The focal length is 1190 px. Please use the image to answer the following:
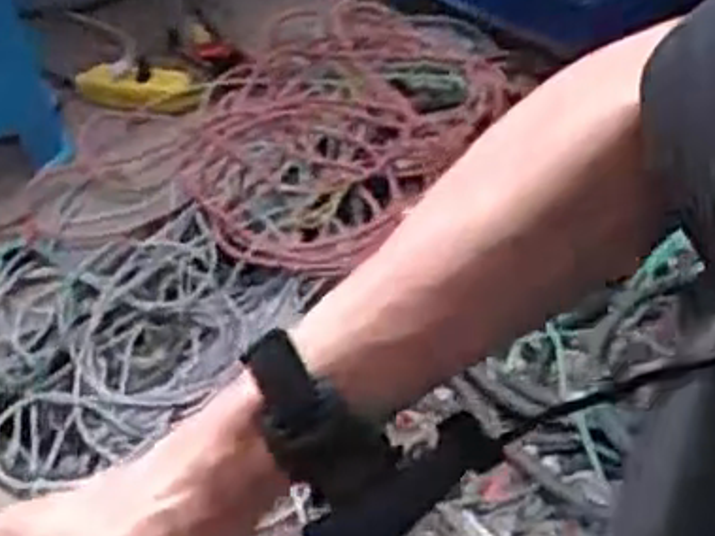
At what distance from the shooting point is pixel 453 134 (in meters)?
1.617

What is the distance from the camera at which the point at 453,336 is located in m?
0.492

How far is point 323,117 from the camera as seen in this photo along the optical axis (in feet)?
5.333

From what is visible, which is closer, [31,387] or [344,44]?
[31,387]

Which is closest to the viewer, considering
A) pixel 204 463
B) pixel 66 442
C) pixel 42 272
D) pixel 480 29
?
pixel 204 463

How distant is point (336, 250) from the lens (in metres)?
1.489

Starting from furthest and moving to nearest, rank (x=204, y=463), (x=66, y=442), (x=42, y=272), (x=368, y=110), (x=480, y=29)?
(x=480, y=29)
(x=368, y=110)
(x=42, y=272)
(x=66, y=442)
(x=204, y=463)

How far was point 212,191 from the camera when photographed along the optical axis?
155.4 centimetres

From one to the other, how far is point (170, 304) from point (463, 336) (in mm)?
989

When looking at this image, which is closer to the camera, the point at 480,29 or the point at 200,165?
the point at 200,165

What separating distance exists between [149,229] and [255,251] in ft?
0.455

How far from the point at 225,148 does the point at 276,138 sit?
0.070 m

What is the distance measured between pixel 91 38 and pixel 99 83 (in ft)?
0.294

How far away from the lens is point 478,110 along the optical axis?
166.2cm

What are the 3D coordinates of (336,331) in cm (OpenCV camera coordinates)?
(-0.9, 2.5, 48.3)

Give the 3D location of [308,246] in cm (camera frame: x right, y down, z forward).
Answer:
(-6.2, -2.7, 149.9)

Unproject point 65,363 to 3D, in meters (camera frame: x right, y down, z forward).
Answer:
(-0.337, 0.110, 1.368)

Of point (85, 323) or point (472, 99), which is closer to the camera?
point (85, 323)

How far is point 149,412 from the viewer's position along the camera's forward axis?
1.344 metres

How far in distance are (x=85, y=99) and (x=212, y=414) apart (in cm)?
126.1

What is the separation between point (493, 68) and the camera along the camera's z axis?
1.743 meters

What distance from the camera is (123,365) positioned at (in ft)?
4.587

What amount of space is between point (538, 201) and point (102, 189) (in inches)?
44.54
